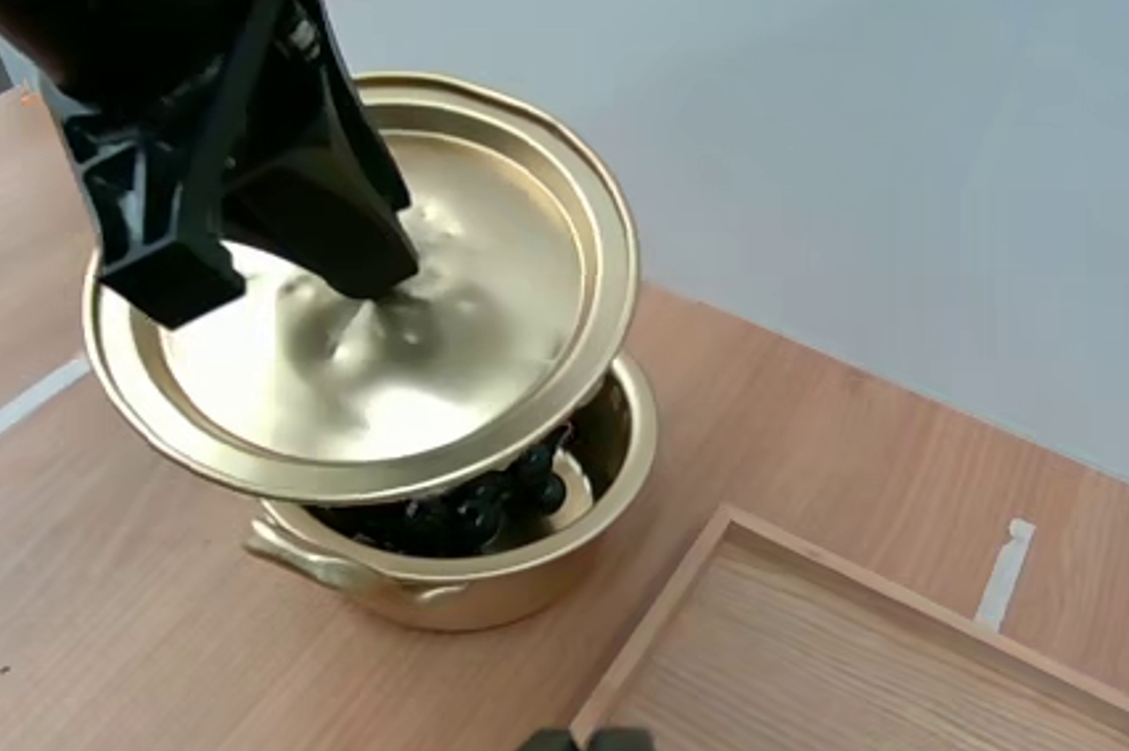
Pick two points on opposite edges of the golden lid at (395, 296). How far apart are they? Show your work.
Actual size ≈ 17.0 cm
Endpoints: (170, 456), (595, 156)
Size in the image = sqrt((595 - 170)^2 + (456 - 156)^2) = 520 px
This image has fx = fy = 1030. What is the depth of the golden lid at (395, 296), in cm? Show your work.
Depth = focal length * actual size / size in the image = 1030 * 17.0 / 520 = 33.7 cm
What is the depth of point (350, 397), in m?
0.31
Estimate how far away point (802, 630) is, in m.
0.44
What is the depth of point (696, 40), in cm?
47.9
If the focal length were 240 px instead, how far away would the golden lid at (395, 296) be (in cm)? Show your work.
Depth = focal length * actual size / size in the image = 240 * 17.0 / 520 = 7.8 cm
